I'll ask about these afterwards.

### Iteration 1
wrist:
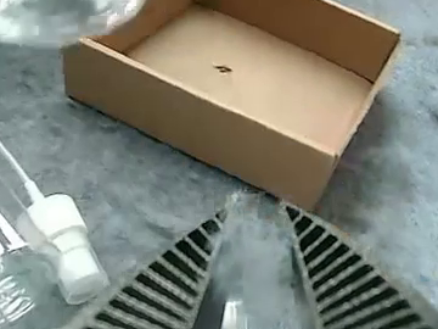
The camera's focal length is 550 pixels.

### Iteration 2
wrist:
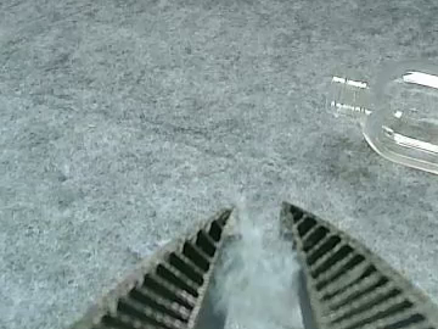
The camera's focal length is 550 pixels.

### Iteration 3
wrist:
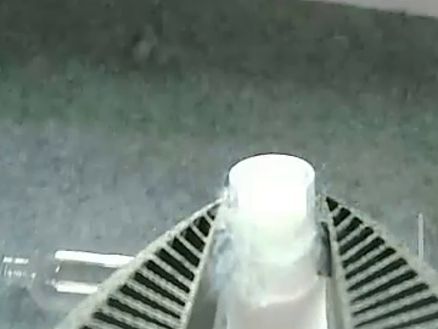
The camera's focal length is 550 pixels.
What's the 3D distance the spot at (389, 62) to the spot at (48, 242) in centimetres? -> 31.6 cm.
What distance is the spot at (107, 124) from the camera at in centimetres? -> 41.6 cm.
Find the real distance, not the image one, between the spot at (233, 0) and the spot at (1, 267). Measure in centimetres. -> 28.7 cm.
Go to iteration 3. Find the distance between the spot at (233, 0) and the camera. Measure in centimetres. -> 49.0 cm.
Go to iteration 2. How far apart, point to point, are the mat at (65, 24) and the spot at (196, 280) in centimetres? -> 22.8 cm.
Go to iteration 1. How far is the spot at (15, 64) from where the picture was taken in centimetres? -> 33.2 cm.
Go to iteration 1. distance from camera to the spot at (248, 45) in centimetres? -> 38.8 cm.
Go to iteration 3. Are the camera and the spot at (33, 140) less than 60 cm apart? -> Yes.
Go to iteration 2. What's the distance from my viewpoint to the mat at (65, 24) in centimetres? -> 30.2 cm.
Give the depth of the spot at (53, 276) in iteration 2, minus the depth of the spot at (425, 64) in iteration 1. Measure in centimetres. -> -19.8 cm.
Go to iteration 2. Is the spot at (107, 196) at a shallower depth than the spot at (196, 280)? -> No.
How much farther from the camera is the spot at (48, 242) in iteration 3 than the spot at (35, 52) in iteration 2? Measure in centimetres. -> 7.8 cm.
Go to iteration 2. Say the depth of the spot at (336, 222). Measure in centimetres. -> 21.2 cm.
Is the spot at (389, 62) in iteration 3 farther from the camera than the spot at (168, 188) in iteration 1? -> Yes.
